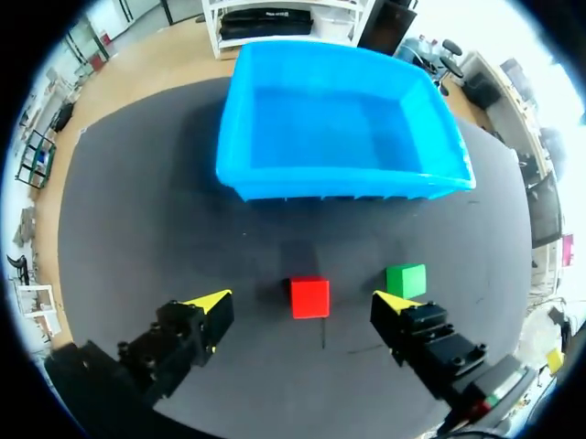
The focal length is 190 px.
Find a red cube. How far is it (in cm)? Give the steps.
Location: (309, 292)
Edge pixels: (291, 298), (329, 298)
Span in the image = 329 - 291 = 38 px
True span ≈ 2.9 cm
Depth = focal length · true span / span in the image = 190 · 2.9 / 38 = 14.5 cm
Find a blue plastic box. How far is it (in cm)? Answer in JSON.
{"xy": [324, 119], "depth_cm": 19.3}
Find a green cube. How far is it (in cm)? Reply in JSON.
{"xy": [406, 279], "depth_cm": 15.0}
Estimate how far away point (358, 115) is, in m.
0.200
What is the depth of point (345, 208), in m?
0.183
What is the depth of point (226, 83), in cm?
19.7
